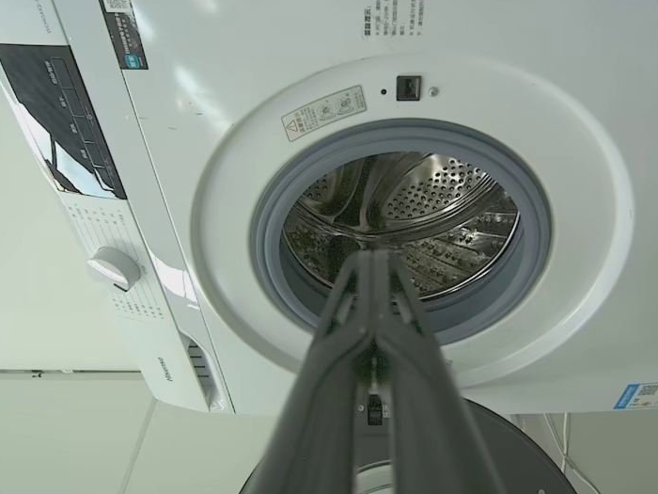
1. In this picture, how far from the camera is the point at x=84, y=314?
[a] 371.4 centimeters
[b] 81.8 centimeters
[c] 135.5 centimeters
[d] 224.3 centimeters
[c] 135.5 centimeters
2. Depth to the point at x=494, y=385, please.
[a] 37.5 centimeters
[b] 65.8 centimeters
[b] 65.8 centimeters
3. Pick the farther one: the point at x=652, y=358 or the point at x=634, y=274.
[a] the point at x=652, y=358
[b] the point at x=634, y=274
[a] the point at x=652, y=358
4. how far is the point at x=494, y=385 from the point at x=126, y=261 in real life
[a] 51.6 centimeters
[b] 28.4 centimeters
[a] 51.6 centimeters
